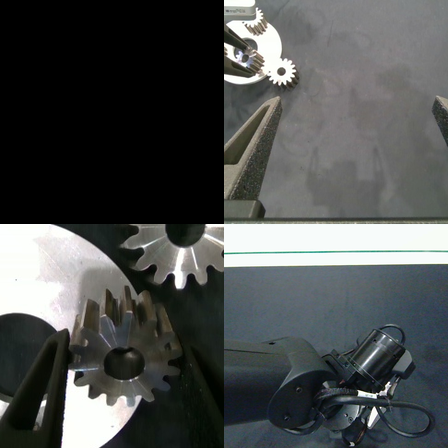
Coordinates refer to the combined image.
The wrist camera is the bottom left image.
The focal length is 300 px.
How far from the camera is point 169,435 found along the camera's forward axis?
0.603 feet

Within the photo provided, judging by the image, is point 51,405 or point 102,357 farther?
point 102,357

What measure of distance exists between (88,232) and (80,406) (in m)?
0.089

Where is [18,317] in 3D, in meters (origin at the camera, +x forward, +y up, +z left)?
(0.151, 0.009, 0.048)

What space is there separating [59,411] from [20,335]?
0.079 meters

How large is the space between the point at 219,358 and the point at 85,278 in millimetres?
89

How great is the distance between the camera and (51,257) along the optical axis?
137 millimetres

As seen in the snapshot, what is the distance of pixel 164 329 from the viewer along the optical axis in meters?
0.108

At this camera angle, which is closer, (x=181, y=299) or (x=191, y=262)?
(x=191, y=262)

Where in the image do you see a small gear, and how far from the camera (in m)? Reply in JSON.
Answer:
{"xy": [123, 359], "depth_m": 0.113}

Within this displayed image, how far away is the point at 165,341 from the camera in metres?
0.108

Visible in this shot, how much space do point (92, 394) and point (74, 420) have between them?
0.053m

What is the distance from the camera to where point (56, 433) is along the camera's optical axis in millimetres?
80

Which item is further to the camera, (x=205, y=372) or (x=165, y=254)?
(x=165, y=254)

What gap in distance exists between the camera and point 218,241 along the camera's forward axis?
123mm

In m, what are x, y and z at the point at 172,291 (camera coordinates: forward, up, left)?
(0.158, 0.023, -0.031)

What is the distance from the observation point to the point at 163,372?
0.112 meters

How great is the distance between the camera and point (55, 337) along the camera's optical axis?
0.378ft
